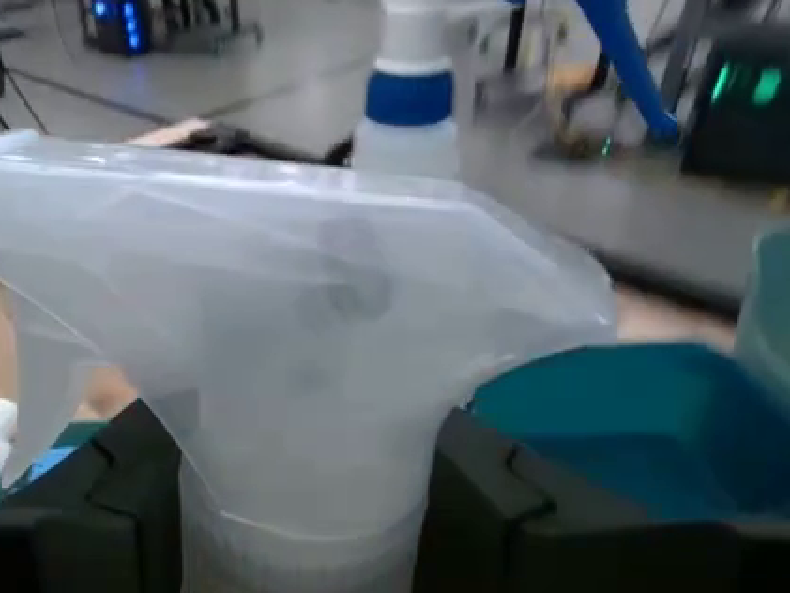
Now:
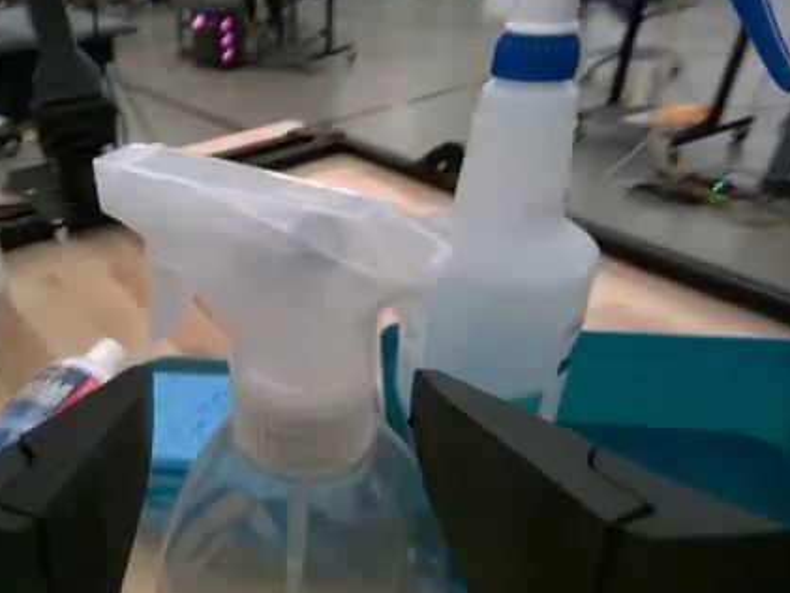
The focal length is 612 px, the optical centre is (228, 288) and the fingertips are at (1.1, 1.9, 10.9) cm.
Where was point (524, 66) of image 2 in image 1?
[398, 108]
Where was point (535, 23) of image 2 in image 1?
[405, 62]
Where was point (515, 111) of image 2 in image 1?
[394, 151]
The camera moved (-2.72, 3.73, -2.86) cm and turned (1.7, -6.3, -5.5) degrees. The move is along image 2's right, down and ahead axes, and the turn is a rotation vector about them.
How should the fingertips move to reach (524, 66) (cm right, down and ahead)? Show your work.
In image 1: (398, 108)
Lens distortion: small
Without the rotation = (398, 108) rotated by (-1.7, 6.3, 5.5) degrees = (488, 142)
Shift in y = 142 - 66 = 76 px
Pixels from centre = 142 - 288 = -146 px
Depth = (focal length * move down - pixels from centre * move ahead) / shift = (612 * 3.73 - (-146) * (-2.86)) / 76 = (2282.76 - 417.56) / 76 = 1865.2 / 76 = 24.5 cm
Right of the camera: about 12.0 cm
Down from the camera: about -9.0 cm
Offset = (right, down, depth) - fingertips = (12.0, -9.0, 24.5) - (1.1, 1.9, 10.9) = (10.9, -10.9, 13.6) cm
Between the fingers? no
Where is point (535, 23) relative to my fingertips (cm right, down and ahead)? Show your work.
In image 1: (405, 62)
Lens distortion: small
Without the rotation = (405, 62) rotated by (-1.7, 6.3, 5.5) degrees = (499, 95)
Shift in y = 95 - 23 = 72 px
Pixels from centre = 95 - 288 = -193 px
Depth = (focal length * move down - pixels from centre * move ahead) / shift = (612 * 3.73 - (-193) * (-2.86)) / 72 = (2282.76 - 551.98) / 72 = 1730.78 / 72 = 24.0 cm
Right of the camera: about 12.2 cm
Down from the camera: about -10.5 cm
Offset = (right, down, depth) - fingertips = (12.2, -10.5, 24.0) - (1.1, 1.9, 10.9) = (11.1, -12.4, 13.1) cm
Between the fingers? no
